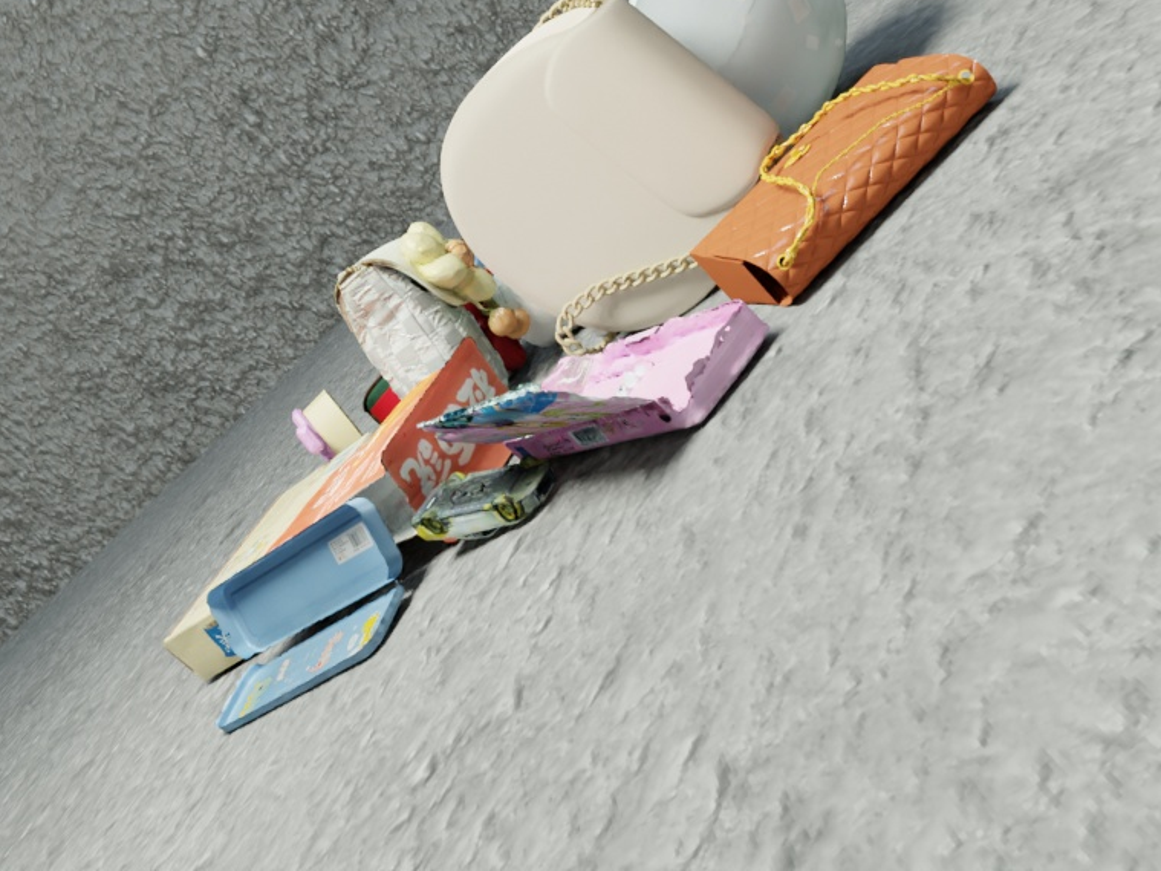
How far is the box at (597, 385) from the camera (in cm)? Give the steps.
Opposite edges: (439, 438), (764, 323)
Real size ≈ 20.9 cm
Size in pixels = sqrt((764 - 439)^2 + (438 - 323)^2) = 345 px
Focal length ≈ 1400 px
Distance = focal length * real size / size in pixels = 1400 * 20.9 / 345 = 84.8 cm
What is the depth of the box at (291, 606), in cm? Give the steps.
Opposite edges: (217, 717), (405, 595)
Real size ≈ 15.7 cm
Size in pixels = sqrt((405 - 217)^2 + (717 - 595)^2) = 224 px
Distance = focal length * real size / size in pixels = 1400 * 15.7 / 224 = 98.1 cm
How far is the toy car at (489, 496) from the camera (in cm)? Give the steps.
Opposite edges: (413, 521), (549, 487)
Real size ≈ 9.0 cm
Size in pixels = sqrt((549 - 413)^2 + (521 - 487)^2) = 140 px
Distance = focal length * real size / size in pixels = 1400 * 9.0 / 140 = 90.0 cm
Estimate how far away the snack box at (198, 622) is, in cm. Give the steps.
Opposite edges: (365, 436), (186, 668)
Real size ≈ 25.4 cm
Size in pixels = sqrt((365 - 186)^2 + (668 - 436)^2) = 293 px
Distance = focal length * real size / size in pixels = 1400 * 25.4 / 293 = 121.4 cm
